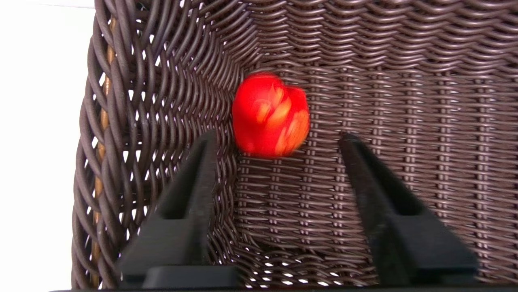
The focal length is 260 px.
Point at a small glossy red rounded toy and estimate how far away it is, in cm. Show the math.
Position in the image: (270, 110)
Opposite edges: (233, 116), (309, 113)
Span in pixels = √((309 - 233)² + (116 - 113)²) = 76 px
True span ≈ 4.6 cm
Distance from the camera = focal length × true span / span in pixels = 260 × 4.6 / 76 = 15.7 cm
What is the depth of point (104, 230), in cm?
9.2
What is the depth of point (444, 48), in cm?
14.6
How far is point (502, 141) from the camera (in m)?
0.161
